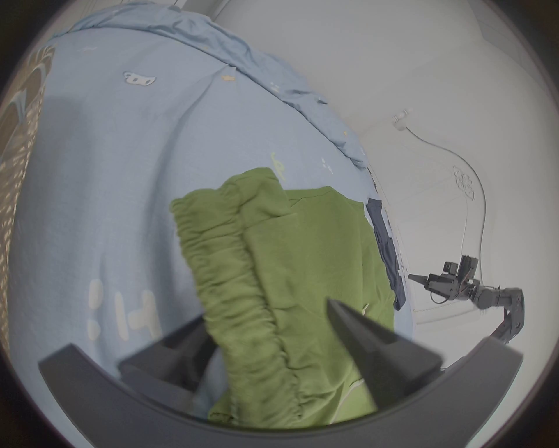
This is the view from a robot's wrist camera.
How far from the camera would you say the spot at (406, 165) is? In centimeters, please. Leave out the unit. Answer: 78.1
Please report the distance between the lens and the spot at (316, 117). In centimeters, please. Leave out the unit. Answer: 45.6
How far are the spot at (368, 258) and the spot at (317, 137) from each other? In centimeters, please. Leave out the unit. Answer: 37.7
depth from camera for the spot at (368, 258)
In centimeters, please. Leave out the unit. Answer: 28.1
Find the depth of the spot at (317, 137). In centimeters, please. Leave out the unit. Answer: 42.6
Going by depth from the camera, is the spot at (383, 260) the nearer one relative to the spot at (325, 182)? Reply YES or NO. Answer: NO
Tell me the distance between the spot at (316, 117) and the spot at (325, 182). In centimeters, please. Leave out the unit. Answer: 32.6
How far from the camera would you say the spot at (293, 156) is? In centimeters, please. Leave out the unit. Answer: 25.6
